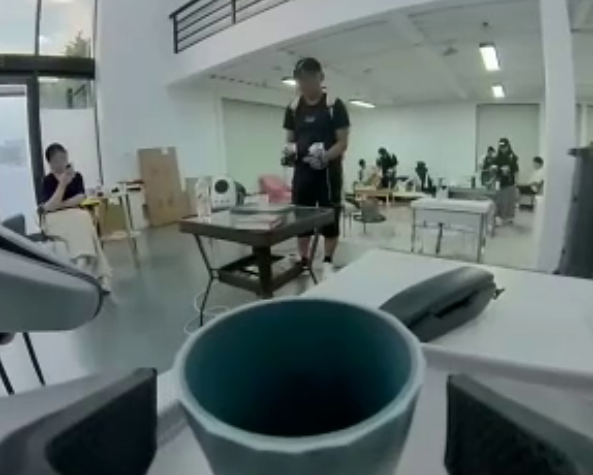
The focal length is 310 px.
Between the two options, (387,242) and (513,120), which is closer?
(387,242)

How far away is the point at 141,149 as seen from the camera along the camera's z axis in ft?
14.749

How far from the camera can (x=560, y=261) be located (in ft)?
5.887

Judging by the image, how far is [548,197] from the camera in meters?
2.069

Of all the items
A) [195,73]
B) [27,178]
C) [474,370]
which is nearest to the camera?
[474,370]

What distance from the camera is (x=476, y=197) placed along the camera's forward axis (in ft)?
12.996

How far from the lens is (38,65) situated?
330.1 centimetres

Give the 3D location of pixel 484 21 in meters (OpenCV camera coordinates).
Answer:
(2.106, -2.377, 2.739)

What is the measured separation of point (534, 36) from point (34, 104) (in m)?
6.643

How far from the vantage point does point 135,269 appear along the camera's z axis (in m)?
2.930

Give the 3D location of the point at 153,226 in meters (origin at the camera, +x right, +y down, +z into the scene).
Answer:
(-2.335, -0.178, 4.836)

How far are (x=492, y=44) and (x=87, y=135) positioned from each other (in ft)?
18.677

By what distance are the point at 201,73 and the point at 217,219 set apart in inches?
159.51

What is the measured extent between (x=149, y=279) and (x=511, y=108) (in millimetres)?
6341

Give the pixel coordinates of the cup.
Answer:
(296, 418)

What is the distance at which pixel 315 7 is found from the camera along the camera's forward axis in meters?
2.977

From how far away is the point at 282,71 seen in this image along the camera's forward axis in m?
4.919

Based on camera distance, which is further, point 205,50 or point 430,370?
point 205,50
